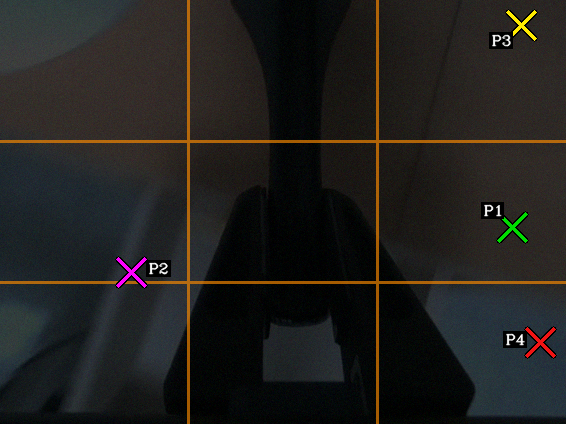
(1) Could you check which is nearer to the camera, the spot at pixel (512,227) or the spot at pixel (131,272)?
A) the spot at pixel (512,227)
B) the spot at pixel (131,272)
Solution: A)
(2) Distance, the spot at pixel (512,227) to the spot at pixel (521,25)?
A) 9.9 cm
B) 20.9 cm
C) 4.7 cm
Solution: A)
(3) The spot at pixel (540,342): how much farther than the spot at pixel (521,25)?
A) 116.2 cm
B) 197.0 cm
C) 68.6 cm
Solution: C)
